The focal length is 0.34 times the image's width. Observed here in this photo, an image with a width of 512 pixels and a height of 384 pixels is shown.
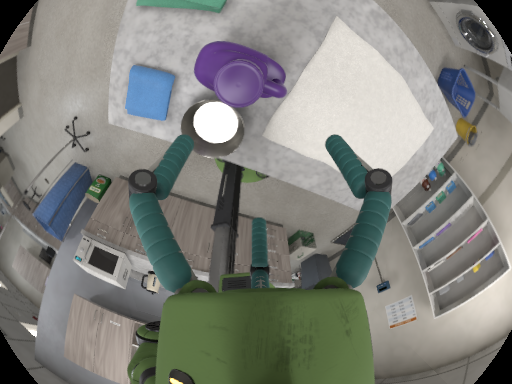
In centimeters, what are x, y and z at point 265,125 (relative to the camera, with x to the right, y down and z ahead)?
(2.8, -19.7, 49.2)

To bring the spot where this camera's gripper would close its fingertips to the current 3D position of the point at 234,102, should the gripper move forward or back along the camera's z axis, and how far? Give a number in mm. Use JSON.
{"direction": "forward", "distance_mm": 51}

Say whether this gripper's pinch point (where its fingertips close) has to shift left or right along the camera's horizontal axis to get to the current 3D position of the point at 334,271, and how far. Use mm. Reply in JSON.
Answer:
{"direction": "right", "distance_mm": 27}

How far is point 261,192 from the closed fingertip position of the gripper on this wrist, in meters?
1.85

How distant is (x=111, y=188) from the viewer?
150.5cm

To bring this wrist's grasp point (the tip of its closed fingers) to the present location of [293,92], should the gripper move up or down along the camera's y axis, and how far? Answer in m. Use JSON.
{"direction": "up", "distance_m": 0.255}

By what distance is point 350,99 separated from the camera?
0.41 m

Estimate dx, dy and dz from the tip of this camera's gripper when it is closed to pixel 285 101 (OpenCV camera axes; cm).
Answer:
(7.8, -23.5, 30.4)

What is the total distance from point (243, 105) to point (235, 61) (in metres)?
0.05

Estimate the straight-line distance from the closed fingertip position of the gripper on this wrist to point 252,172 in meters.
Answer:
1.34

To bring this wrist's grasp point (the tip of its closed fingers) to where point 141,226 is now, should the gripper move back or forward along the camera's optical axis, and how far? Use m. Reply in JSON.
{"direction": "back", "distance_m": 0.073}

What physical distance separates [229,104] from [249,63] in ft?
0.17

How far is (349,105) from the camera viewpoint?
0.43 meters

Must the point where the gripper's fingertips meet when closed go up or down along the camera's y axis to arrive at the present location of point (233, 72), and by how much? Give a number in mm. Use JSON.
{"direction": "up", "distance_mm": 113}

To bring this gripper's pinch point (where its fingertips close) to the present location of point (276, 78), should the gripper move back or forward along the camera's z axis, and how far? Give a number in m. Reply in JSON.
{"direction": "forward", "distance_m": 0.163}

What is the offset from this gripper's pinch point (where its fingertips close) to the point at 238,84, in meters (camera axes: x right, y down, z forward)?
(-0.022, -0.103, 0.036)

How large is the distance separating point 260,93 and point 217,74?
5.2 cm

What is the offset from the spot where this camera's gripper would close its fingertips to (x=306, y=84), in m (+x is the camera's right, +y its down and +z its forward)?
(0.132, -0.274, 0.265)

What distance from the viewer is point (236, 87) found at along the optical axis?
16.8 cm

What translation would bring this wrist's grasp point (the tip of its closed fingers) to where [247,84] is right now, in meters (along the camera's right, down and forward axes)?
(-0.012, -0.103, 0.036)
